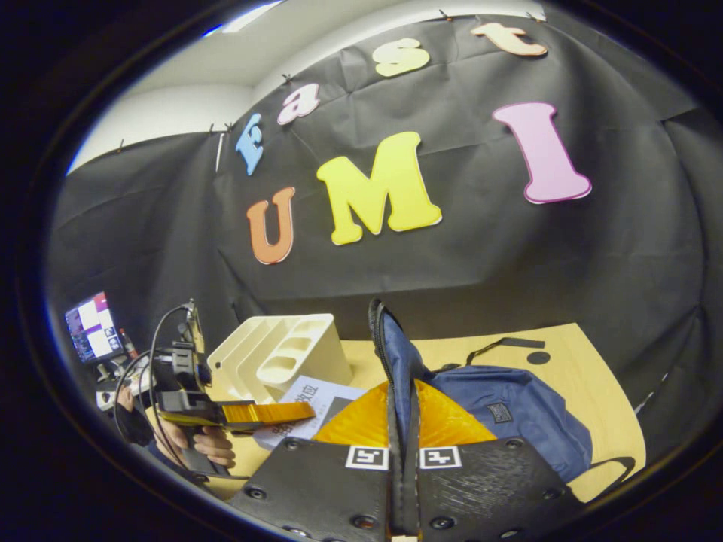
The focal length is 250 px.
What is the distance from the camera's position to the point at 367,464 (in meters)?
0.055

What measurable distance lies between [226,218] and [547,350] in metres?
1.410

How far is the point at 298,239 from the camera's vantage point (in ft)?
2.776

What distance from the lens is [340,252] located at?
0.755m

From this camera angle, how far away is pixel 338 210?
2.410 ft

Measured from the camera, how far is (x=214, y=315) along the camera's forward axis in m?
1.122

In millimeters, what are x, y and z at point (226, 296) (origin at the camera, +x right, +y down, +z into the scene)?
(-747, 138, 1204)

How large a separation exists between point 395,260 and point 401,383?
554 mm

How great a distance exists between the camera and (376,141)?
0.625 metres

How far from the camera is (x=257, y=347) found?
51.1cm

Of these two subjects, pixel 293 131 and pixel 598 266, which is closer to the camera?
pixel 598 266

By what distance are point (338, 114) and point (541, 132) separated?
24.49 inches

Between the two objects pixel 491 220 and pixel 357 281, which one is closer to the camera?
pixel 491 220

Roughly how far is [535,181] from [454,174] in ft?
0.641

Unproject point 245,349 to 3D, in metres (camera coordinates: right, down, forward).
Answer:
(-0.311, 0.219, 0.563)

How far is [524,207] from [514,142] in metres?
0.184

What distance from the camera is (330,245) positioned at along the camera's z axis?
0.771 metres

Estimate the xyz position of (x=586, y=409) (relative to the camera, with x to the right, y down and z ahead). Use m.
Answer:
(0.360, 0.250, 0.209)

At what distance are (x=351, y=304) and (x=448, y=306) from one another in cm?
30.2

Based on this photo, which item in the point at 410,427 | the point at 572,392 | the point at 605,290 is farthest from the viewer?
the point at 605,290

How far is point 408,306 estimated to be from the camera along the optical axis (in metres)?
0.664

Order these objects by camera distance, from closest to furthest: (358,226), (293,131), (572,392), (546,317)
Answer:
(572,392) < (546,317) < (358,226) < (293,131)
